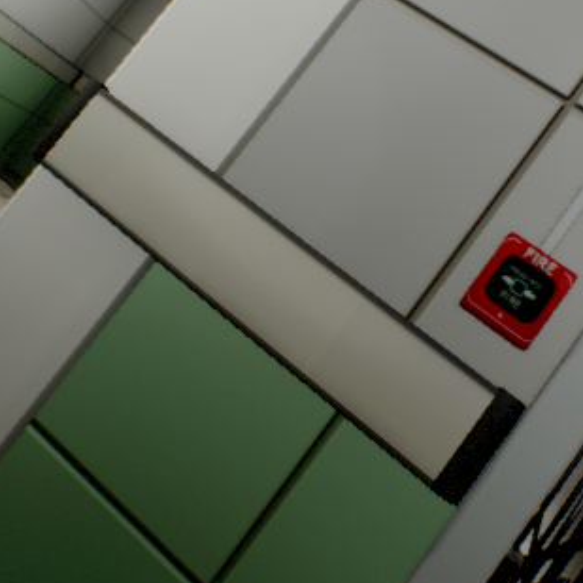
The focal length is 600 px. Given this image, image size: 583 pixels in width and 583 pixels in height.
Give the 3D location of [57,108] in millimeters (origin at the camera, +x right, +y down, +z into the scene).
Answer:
(-1999, -1618, 5331)

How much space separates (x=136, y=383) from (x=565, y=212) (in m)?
0.78

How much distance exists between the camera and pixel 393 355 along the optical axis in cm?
95

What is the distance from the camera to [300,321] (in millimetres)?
993

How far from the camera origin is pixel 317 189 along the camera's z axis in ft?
3.47

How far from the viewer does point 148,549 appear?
1.08 metres

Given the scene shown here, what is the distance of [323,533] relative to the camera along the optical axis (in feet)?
3.31

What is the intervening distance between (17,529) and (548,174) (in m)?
1.08

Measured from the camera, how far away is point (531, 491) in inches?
35.8

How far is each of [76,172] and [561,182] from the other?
0.85 m

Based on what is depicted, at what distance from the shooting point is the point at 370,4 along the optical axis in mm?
1061

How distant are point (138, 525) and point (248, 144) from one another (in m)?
0.67

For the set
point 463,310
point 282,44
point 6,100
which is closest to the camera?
point 463,310

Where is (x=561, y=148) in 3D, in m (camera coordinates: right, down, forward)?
(0.46, -0.24, 0.96)

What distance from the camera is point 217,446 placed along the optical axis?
1.06 metres

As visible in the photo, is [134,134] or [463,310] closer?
[463,310]

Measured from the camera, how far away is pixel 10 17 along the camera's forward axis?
14.5 feet

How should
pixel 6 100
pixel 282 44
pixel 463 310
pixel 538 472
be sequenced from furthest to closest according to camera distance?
pixel 6 100 > pixel 282 44 > pixel 463 310 > pixel 538 472

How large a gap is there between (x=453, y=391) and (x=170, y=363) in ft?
1.59

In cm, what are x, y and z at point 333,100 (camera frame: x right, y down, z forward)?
(8, -35, 106)

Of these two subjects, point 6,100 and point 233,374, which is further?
point 6,100

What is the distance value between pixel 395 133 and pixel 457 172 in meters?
0.13

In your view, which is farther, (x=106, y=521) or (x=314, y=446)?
(x=106, y=521)
